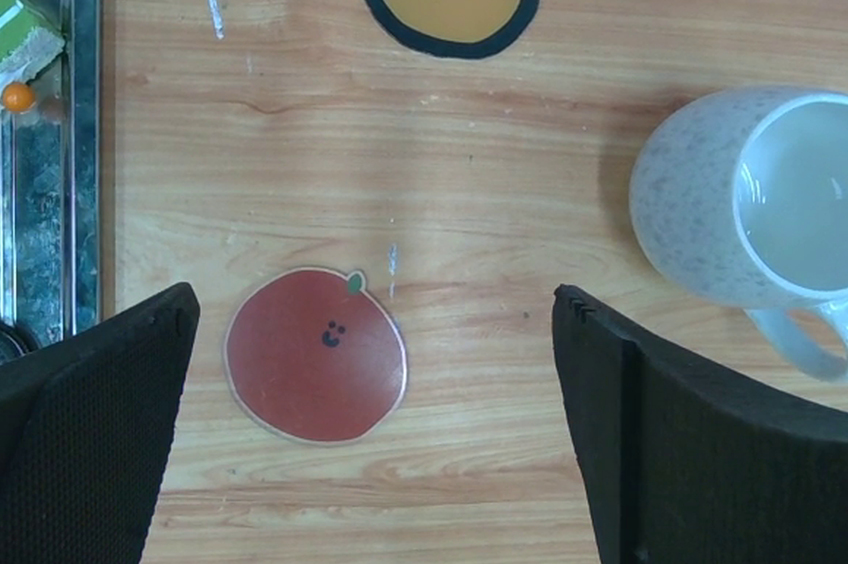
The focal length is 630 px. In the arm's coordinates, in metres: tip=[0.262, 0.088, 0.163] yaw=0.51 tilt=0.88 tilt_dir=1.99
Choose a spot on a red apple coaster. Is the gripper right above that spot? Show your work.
Red apple coaster: pixel (316, 354)
Where the gripper would land: (354, 264)
Error right in the picture: about -0.018 m
Error up in the picture: about -0.043 m
Picture right, in the arm's axes = (cos(yaw), sin(yaw)) = (cos(0.51), sin(0.51)) = (0.873, 0.488)
Picture up, in the arm's axes = (-sin(yaw), cos(yaw)) = (-0.488, 0.873)
Move = error right * picture right + error up * picture up = -0.018 * (0.873, 0.488) + (-0.043) * (-0.488, 0.873) = (0.005, -0.046) m
New position = tip + move = (0.262, 0.088) + (0.005, -0.046) = (0.267, 0.042) m
Distance to move = sqrt(0.005^2 + (-0.046)^2) = 0.046 m
Lined up (within 0.02 m)? 0.046 >= 0.02, so no
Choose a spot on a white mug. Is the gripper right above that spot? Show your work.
White mug: pixel (768, 199)
Where the gripper would land: (354, 264)
Error right in the picture: about 0.200 m
Error up in the picture: about 0.031 m
Picture right, in the arm's axes = (cos(yaw), sin(yaw)) = (cos(0.51), sin(0.51)) = (0.873, 0.488)
Picture up, in the arm's axes = (-sin(yaw), cos(yaw)) = (-0.488, 0.873)
Move = error right * picture right + error up * picture up = 0.200 * (0.873, 0.488) + 0.031 * (-0.488, 0.873) = (0.159, 0.125) m
New position = tip + move = (0.262, 0.088) + (0.159, 0.125) = (0.421, 0.213) m
Distance to move = sqrt(0.159^2 + 0.125^2) = 0.202 m
Lined up (within 0.02 m)? 0.202 >= 0.02, so no
